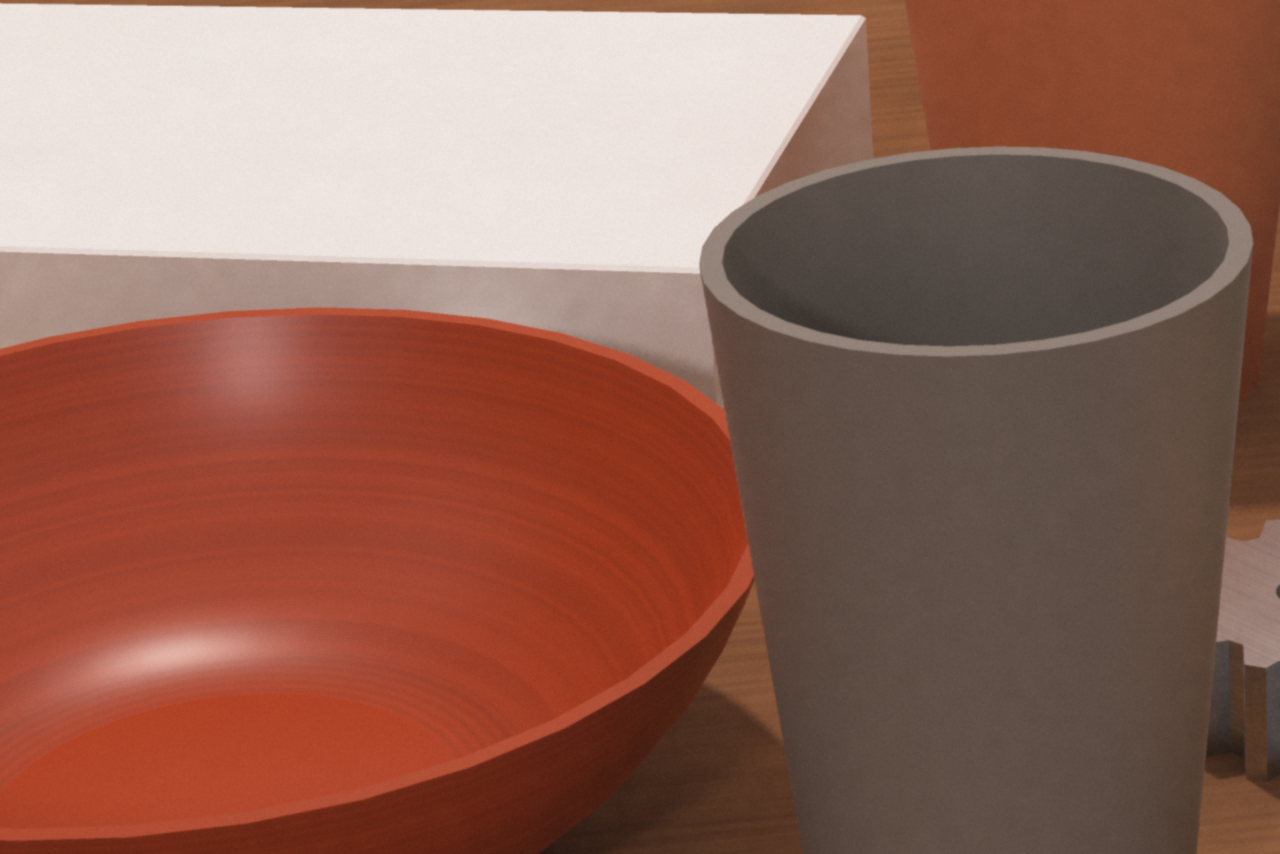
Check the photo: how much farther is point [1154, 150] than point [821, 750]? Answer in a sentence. Taking point [821, 750] as the reference, point [1154, 150] is farther away by 6.6 inches.
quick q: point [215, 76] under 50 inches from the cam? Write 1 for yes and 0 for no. 1
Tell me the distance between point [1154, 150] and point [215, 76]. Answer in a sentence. The real-world distance between point [1154, 150] and point [215, 76] is approximately 8.3 inches.
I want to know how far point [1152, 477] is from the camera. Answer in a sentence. The range from the camera to point [1152, 477] is 19.5 inches.
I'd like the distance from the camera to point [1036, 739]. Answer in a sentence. Relative to the camera, point [1036, 739] sits at a depth of 20.0 inches.
